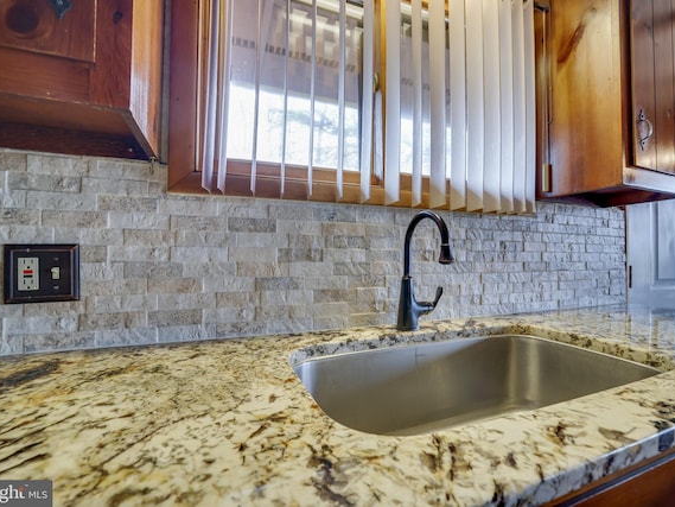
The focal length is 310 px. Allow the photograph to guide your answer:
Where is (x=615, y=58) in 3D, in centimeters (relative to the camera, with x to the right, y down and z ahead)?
(90, -63, 98)

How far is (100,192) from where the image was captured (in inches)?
29.3

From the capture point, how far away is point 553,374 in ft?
2.84

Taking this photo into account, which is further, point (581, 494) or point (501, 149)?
point (501, 149)

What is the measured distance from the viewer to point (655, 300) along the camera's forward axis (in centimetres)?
150

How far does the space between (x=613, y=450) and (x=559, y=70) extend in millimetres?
1298

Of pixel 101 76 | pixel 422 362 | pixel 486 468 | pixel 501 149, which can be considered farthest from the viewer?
pixel 501 149

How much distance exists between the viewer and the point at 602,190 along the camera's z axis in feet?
3.52

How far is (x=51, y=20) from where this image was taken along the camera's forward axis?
1.52ft

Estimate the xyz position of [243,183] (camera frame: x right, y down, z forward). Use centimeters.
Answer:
(-24, -18, 83)

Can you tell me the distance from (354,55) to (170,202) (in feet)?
2.33

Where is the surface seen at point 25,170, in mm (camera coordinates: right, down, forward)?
(-667, -178, 698)

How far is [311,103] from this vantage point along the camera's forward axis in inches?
33.3

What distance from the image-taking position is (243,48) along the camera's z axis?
0.84 m

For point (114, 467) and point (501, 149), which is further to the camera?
point (501, 149)

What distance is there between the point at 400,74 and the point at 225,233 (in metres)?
0.72

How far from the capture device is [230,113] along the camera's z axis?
0.83 m

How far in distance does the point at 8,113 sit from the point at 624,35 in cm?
167

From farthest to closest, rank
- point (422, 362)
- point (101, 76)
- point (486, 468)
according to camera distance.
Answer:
1. point (422, 362)
2. point (101, 76)
3. point (486, 468)

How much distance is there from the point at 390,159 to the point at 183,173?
0.57 metres

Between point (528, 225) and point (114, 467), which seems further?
point (528, 225)

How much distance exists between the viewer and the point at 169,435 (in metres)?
0.37

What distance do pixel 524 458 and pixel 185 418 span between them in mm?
402
